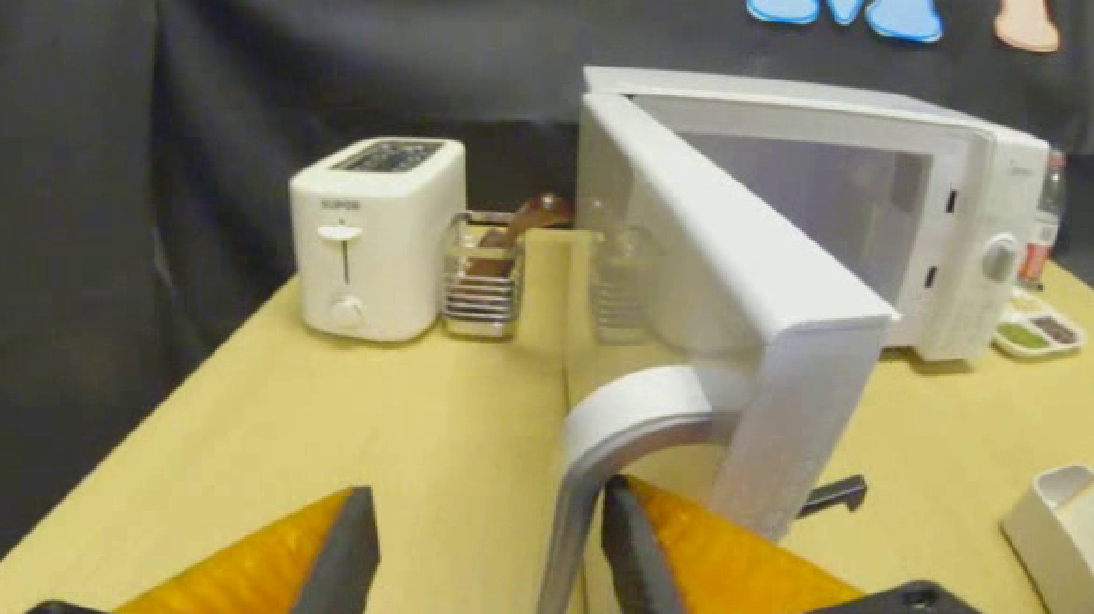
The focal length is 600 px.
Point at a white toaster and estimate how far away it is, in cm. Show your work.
Position in the image: (375, 195)
Endpoints: (295, 238), (443, 238)
Size in the image = 443 - 295 = 148 px
Actual size ≈ 14.2 cm
Depth = focal length * actual size / size in the image = 600 * 14.2 / 148 = 57.6 cm
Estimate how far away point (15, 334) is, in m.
0.583
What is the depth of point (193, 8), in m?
0.813
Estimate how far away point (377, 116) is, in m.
0.869
